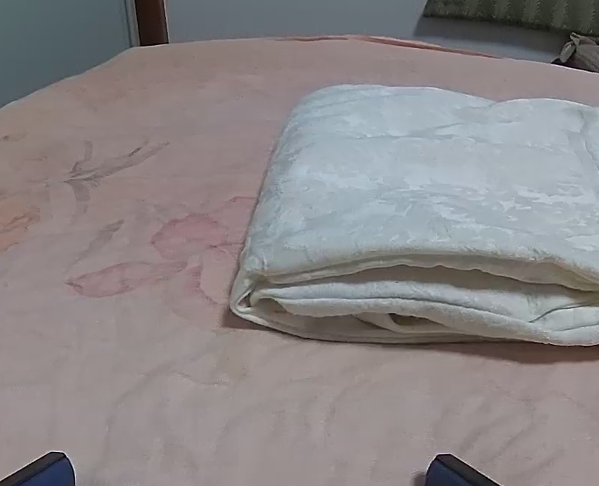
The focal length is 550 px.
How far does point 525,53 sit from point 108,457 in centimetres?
144.7

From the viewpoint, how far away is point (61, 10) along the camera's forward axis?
1.062 m

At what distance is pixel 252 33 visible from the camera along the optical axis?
144.8 cm

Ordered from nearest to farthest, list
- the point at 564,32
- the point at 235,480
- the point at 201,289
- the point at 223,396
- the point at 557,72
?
the point at 235,480, the point at 223,396, the point at 201,289, the point at 557,72, the point at 564,32

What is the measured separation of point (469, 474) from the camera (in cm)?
11.7

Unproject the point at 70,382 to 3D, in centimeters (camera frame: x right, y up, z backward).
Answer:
(-7.7, -4.5, -17.1)

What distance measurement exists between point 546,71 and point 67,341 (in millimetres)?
605

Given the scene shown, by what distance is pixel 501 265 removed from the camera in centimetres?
17.8

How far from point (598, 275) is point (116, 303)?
7.14 inches

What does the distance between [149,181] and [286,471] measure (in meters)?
0.205

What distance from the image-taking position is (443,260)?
0.583 ft

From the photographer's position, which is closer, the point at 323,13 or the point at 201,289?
the point at 201,289

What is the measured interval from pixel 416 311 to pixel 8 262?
183 millimetres

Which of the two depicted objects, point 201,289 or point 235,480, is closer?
point 235,480

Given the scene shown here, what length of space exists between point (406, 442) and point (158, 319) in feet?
0.333

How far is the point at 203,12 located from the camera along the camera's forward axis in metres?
1.435

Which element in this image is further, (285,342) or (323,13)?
(323,13)

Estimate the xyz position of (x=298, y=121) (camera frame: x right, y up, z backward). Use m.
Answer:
(0.000, 0.068, -0.305)

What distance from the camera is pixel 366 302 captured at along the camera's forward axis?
0.180 meters

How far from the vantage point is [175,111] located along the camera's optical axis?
1.370 feet

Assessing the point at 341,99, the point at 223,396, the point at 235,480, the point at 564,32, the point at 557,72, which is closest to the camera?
the point at 235,480

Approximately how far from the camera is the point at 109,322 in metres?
0.200

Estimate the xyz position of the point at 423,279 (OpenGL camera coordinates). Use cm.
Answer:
(4.1, -1.1, -18.2)
